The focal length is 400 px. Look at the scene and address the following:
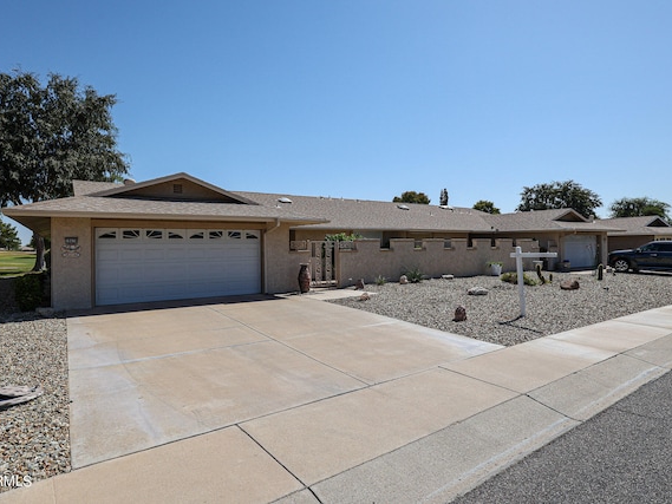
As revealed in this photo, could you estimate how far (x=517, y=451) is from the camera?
12.8ft

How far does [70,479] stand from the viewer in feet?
10.6

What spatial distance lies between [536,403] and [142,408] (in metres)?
4.85

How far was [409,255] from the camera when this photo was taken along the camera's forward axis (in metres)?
19.0

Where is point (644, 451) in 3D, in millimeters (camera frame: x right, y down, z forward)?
(2958, 1919, 3900)

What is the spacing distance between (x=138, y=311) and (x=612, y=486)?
35.7 feet

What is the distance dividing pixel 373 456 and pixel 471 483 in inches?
34.1

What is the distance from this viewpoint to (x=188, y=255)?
13.1 meters

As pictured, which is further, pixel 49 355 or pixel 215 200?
pixel 215 200

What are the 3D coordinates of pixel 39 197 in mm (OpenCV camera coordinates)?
(-19231, -3516, 25171)

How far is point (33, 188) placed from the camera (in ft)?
81.2

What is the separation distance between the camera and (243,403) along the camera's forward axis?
4906 millimetres

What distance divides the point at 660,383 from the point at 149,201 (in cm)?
1341

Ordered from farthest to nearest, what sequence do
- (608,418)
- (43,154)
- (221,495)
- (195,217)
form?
(43,154) > (195,217) > (608,418) > (221,495)

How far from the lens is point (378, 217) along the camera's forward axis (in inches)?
978

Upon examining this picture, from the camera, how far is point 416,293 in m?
14.8

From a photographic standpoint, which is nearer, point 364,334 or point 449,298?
point 364,334

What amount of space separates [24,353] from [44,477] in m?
4.66

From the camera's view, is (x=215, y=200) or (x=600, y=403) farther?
(x=215, y=200)

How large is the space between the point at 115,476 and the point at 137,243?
33.2 feet

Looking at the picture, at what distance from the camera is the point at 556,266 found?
26.1m

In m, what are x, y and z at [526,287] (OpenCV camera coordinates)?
(7.84, 1.47, 16.63)

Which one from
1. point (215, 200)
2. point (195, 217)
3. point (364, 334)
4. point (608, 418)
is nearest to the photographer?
point (608, 418)
